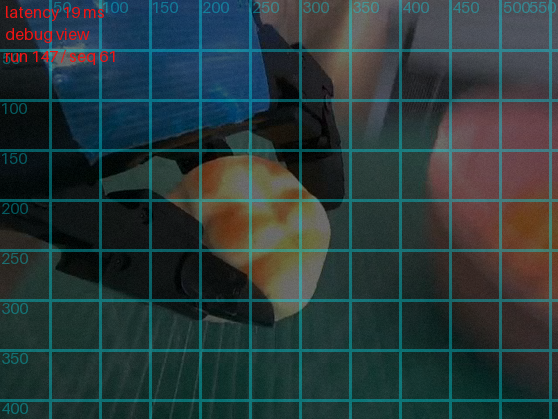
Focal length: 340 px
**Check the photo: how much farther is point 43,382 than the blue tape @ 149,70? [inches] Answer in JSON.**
{"answer_in": 4.4}

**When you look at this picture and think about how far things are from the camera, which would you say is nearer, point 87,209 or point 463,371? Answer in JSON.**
{"answer": "point 87,209"}

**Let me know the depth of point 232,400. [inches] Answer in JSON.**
{"answer_in": 6.6}

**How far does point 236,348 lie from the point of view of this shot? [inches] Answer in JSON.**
{"answer_in": 7.3}

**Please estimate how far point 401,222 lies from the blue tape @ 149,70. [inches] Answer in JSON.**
{"answer_in": 9.3}

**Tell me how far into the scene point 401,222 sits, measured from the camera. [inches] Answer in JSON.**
{"answer_in": 10.3}

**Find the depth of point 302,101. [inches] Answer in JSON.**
{"answer_in": 4.3}

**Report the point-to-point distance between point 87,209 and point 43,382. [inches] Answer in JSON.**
{"answer_in": 6.1}

